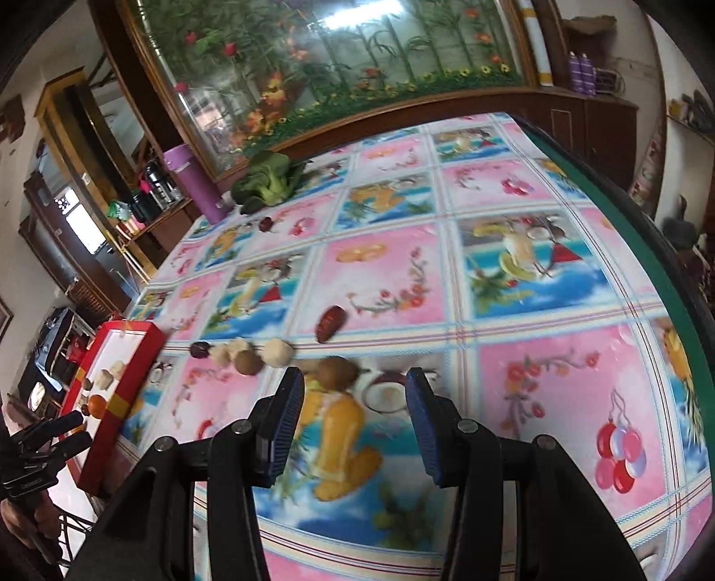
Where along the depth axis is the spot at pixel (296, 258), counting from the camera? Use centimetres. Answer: approximately 31.7 cm
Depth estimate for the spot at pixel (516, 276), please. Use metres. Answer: approximately 0.190 m
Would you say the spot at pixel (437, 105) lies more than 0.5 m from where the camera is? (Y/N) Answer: Y
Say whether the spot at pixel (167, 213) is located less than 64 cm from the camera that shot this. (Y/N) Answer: N
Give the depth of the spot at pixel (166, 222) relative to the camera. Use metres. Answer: approximately 1.384 m
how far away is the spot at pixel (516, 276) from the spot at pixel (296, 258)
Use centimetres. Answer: approximately 23.5 cm
